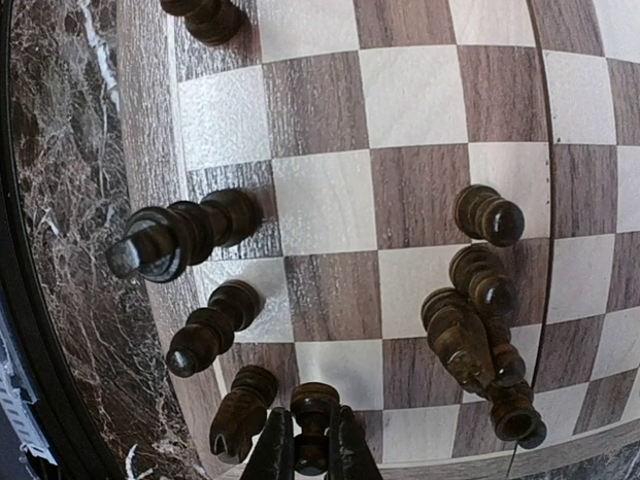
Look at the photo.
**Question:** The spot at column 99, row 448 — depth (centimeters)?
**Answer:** 18.4 cm

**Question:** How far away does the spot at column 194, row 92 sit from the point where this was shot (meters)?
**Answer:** 0.103 m

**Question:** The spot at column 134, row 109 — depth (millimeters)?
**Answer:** 107 mm

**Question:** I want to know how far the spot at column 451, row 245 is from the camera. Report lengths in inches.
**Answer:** 4.1 in

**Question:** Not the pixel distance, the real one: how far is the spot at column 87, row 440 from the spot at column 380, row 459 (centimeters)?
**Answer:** 20.5 cm

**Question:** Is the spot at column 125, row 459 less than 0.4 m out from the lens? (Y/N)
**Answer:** Y

